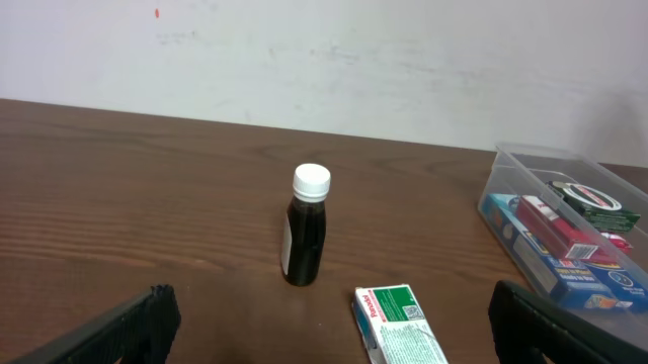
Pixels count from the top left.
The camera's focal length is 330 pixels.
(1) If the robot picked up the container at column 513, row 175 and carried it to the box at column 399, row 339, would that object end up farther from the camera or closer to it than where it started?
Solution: closer
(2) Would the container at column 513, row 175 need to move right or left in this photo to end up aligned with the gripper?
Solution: left
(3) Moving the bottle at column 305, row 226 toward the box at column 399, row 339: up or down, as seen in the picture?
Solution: down
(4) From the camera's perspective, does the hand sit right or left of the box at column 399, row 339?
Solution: left
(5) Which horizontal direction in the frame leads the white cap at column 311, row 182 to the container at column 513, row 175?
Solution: right
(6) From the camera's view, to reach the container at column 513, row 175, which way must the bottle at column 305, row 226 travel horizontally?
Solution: right
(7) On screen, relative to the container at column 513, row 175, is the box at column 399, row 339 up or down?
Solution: down
